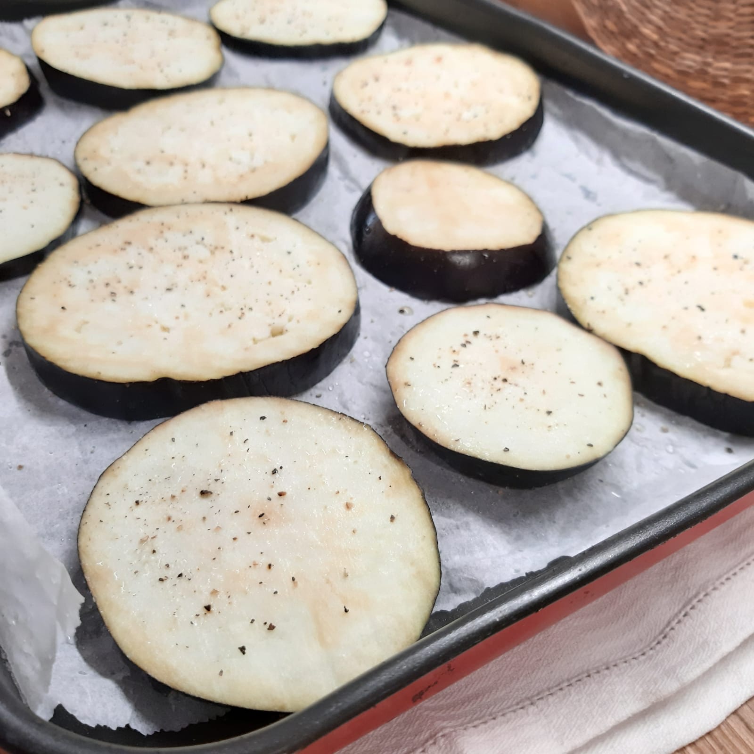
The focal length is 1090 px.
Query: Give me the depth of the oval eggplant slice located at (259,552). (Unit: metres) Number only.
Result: 0.249
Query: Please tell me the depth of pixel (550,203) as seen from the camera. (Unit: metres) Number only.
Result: 0.372
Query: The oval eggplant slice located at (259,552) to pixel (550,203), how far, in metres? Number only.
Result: 0.180
